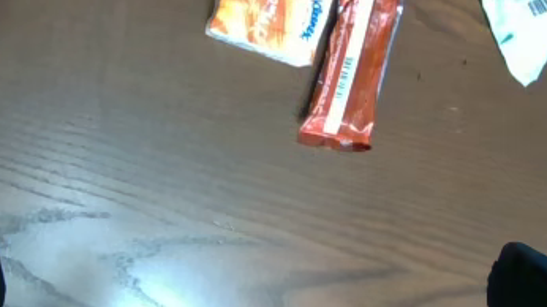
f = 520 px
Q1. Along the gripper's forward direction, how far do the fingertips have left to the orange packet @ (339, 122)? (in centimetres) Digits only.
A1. 23.3

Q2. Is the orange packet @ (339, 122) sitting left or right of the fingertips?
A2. right

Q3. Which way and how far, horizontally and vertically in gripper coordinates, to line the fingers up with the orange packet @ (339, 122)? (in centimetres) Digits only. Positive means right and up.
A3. 6.5, -10.1

